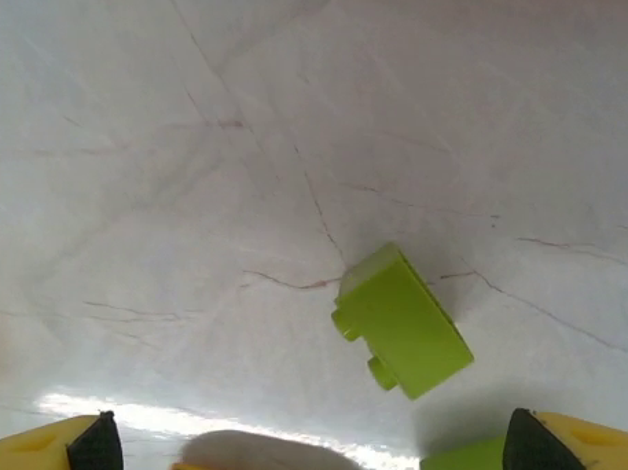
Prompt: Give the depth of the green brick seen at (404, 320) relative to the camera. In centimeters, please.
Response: ~13.1 cm.

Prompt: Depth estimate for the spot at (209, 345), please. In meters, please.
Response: ~0.169 m.

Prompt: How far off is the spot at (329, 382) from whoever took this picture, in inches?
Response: ~6.6 in.

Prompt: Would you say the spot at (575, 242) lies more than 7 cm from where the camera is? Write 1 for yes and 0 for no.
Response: 1

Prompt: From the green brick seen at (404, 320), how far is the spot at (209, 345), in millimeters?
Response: ~68 mm.

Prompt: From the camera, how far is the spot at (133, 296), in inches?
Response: ~6.7 in.

